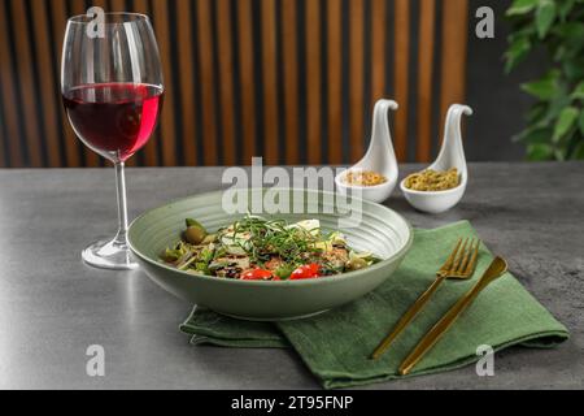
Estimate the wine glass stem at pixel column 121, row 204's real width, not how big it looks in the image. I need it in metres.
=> 0.007 metres.
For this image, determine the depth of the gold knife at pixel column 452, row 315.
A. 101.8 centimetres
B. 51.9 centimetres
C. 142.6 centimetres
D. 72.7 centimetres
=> A
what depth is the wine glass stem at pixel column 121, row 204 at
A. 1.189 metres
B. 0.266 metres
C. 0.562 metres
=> A
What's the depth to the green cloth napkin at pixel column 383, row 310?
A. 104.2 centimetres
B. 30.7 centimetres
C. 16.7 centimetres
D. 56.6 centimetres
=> A
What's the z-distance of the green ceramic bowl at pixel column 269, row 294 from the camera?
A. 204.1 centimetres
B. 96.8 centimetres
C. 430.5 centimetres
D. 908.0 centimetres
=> B
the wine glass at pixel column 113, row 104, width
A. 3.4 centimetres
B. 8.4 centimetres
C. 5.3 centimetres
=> B
